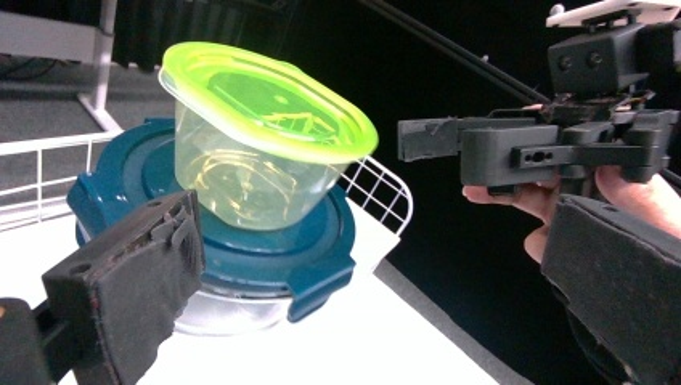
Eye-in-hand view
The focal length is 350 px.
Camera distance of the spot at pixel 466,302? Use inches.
~49.0 in
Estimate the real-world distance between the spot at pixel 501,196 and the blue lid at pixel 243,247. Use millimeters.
~152 mm
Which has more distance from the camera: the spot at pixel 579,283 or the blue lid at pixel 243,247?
the blue lid at pixel 243,247
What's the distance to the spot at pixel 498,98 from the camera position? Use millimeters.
~1051 mm
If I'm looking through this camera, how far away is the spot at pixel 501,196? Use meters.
~0.210 m
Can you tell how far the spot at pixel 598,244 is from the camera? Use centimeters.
~7.3 cm
